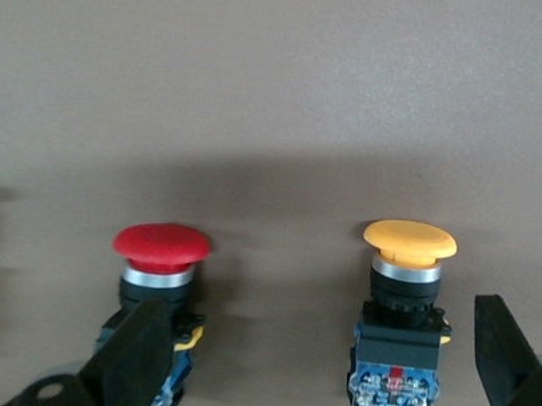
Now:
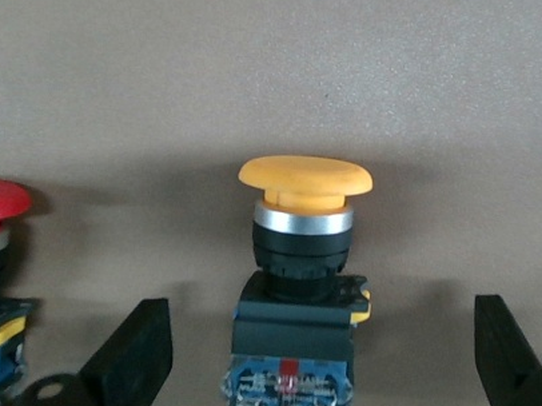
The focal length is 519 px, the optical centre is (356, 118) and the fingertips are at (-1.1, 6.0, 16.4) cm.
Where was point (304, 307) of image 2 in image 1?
[407, 331]
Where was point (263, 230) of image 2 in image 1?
[379, 275]
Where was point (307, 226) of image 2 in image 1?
[412, 276]
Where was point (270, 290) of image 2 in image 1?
[380, 315]
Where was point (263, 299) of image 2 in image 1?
[378, 324]
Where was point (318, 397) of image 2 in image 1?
[415, 393]
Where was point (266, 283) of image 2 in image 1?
[377, 310]
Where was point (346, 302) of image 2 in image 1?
[435, 328]
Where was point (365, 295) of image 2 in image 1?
[447, 324]
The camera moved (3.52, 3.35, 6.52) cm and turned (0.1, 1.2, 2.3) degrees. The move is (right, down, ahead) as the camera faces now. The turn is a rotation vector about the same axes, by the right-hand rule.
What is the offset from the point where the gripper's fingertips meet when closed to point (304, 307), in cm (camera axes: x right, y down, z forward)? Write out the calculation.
Match in image 1: (407, 331)
Lens distortion: small
With the camera's turn undone = (407, 331) rotated by (-0.1, -1.2, -2.3) degrees = (405, 330)
Parallax in x = 405 - 304 = 101 px
Pixels from centre = 405 - 356 = 49 px
Depth = (focal length × move right - pixels from centre × move ahead) / parallax = (519 × 3.52 - 49 × 6.52) / 101 = (1826.88 - 319.48) / 101 = 1507.4 / 101 = 14.9 cm
Right of the camera = (x - centre x) × depth / focal length = (304 - 356) × 14.9 / 519 = -1.5 cm
Down from the camera = (y - centre y) × depth / focal length = (307 - 118) × 14.9 / 519 = 5.4 cm
From the fingertips = (right, down, depth) - fingertips = (-1.5, 5.4, 14.9) - (-1.1, 6.0, 16.4) = (-0.4, -0.6, -1.5) cm
Is that point where the fingertips would close? yes
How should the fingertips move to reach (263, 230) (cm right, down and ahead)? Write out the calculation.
Match in image 1: (379, 275)
Lens distortion: small
With the camera's turn undone = (379, 275) rotated by (-0.1, -1.2, -2.3) degrees = (374, 275)
Parallax in x = 374 - 263 = 111 px
Pixels from centre = 374 - 356 = 18 px
Depth = (focal length × move right - pixels from centre × move ahead) / parallax = (519 × 3.52 - 18 × 6.52) / 111 = (1826.88 - 117.36) / 111 = 1709.52 / 111 = 15.4 cm
Right of the camera = (x - centre x) × depth / focal length = (263 - 356) × 15.4 / 519 = -2.8 cm
Down from the camera = (y - centre y) × depth / focal length = (230 - 118) × 15.4 / 519 = 3.3 cm
From the fingertips = (right, down, depth) - fingertips = (-2.8, 3.3, 15.4) - (-1.1, 6.0, 16.4) = (-1.7, -2.7, -1.0) cm
Is that point where the fingertips would close? no
